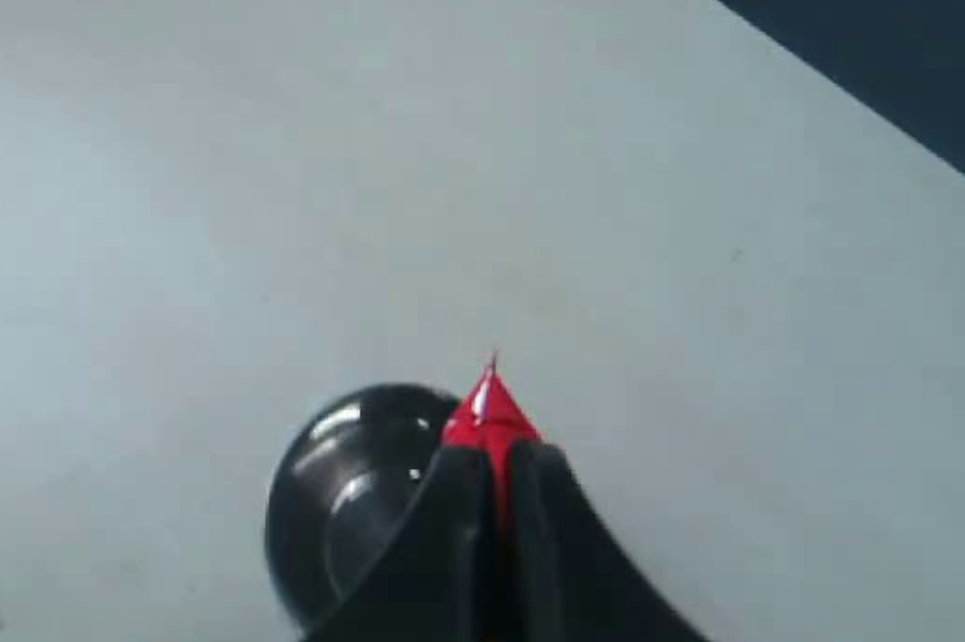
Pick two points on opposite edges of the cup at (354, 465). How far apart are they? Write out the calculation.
Actual span ~ 6.0 cm
Endpoints: (284, 605), (395, 384)
Span in the image = sqrt((395 - 284)**2 + (605 - 384)**2) = 247 px
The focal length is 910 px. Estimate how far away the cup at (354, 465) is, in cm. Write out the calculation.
Depth = focal length * actual span / span in the image = 910 * 6.0 / 247 = 22.1 cm
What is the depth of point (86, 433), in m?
0.306
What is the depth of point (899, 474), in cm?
32.7
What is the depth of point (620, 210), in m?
0.361
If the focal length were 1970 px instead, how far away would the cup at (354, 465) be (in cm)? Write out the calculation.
Depth = focal length * actual span / span in the image = 1970 * 6.0 / 247 = 47.9 cm
